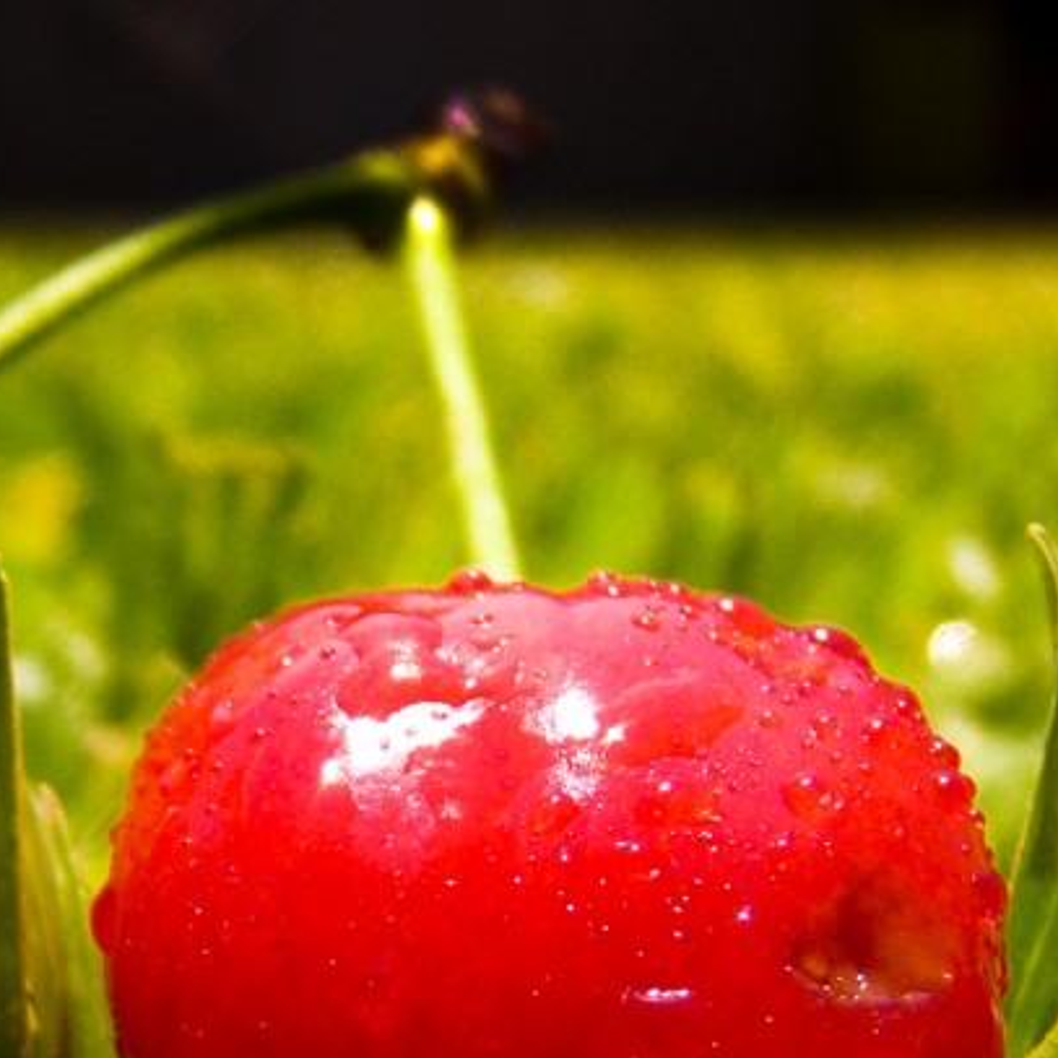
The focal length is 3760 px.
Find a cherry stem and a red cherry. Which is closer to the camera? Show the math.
Cherry stem: pixel (81, 287), depth ≈ 11.0 cm
Red cherry: pixel (554, 965), depth ≈ 8.5 cm
Comparison: 8.5 < 11.0
Answer: red cherry
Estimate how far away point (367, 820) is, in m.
0.086
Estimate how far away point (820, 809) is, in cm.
8.7
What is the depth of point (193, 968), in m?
0.088
